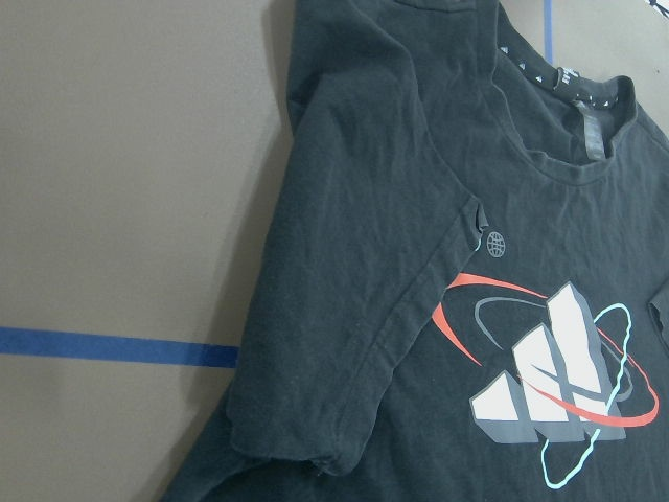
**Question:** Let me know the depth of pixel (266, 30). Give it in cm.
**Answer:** 26.5 centimetres

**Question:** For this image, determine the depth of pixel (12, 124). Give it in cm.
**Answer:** 19.4 centimetres

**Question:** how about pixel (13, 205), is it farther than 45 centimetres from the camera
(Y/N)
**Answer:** N

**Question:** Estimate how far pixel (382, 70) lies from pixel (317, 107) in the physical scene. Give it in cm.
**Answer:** 4.8 centimetres

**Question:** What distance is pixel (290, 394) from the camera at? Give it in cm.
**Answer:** 20.8 centimetres

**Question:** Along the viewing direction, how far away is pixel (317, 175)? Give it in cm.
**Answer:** 24.4 centimetres

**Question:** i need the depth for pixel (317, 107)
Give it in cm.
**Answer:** 25.1 centimetres

